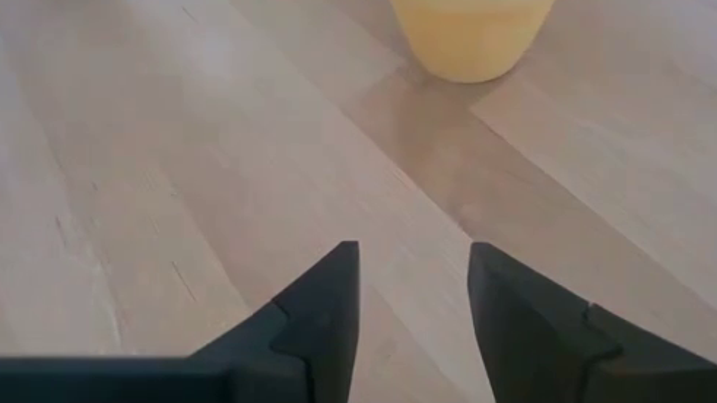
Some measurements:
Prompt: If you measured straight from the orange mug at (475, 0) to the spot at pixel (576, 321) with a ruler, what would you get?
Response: about 15.8 cm

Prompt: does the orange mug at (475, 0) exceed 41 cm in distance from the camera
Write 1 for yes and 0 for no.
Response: 0

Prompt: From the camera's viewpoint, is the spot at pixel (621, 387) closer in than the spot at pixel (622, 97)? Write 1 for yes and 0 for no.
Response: 1

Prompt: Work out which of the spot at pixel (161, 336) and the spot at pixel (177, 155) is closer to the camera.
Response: the spot at pixel (161, 336)

